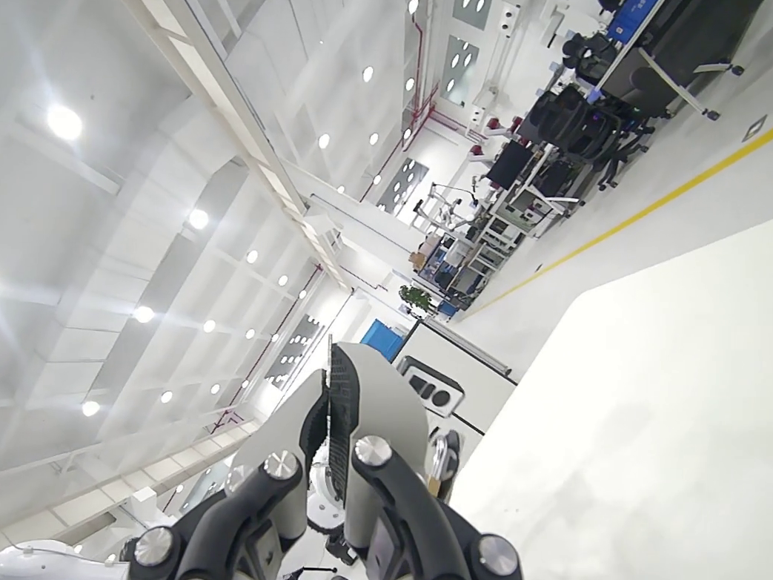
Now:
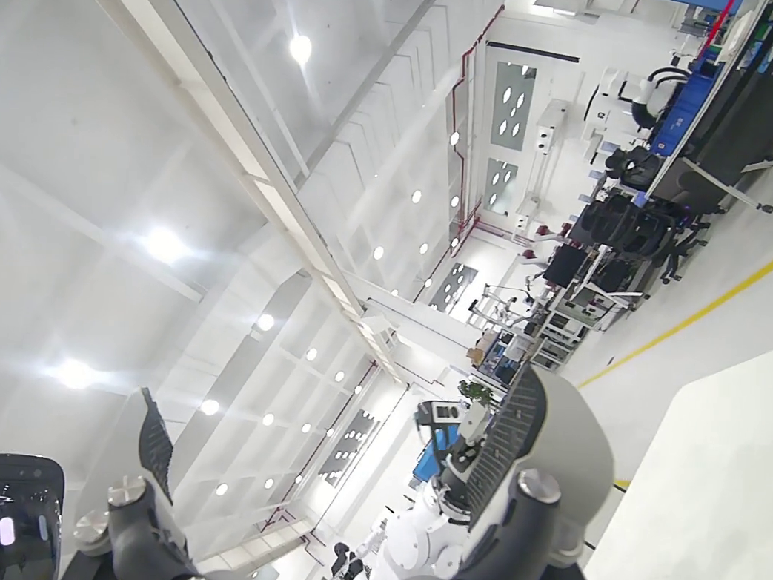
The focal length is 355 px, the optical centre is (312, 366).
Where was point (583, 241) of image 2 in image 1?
[531, 139]
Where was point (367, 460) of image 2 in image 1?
[312, 363]
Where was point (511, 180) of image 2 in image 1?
[471, 64]
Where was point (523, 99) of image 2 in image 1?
out of view
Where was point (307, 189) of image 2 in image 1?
[238, 54]
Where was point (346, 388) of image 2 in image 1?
[290, 292]
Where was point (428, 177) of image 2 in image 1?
[382, 51]
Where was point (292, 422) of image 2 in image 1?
[235, 328]
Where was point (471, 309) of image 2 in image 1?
[416, 210]
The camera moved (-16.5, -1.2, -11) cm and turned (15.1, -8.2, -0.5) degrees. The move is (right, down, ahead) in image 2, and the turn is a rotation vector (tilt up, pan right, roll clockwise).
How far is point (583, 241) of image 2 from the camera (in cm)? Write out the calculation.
Same point in image 1: (531, 139)
Lens distortion: small
Corrected for the turn = (531, 139) rotated by (-15.1, 8.2, 0.5) degrees = (576, 241)
Parallax in x = 576 - 583 = -7 px, too small to triangulate
Depth ≈ 355.4 cm
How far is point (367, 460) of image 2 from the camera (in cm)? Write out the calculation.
Same point in image 1: (312, 363)
Lens distortion: small
Corrected for the turn = (312, 363) rotated by (-15.1, 8.2, 0.5) degrees = (364, 459)
Parallax in x = 364 - 367 = -3 px, too small to triangulate
Depth ≈ 618.5 cm
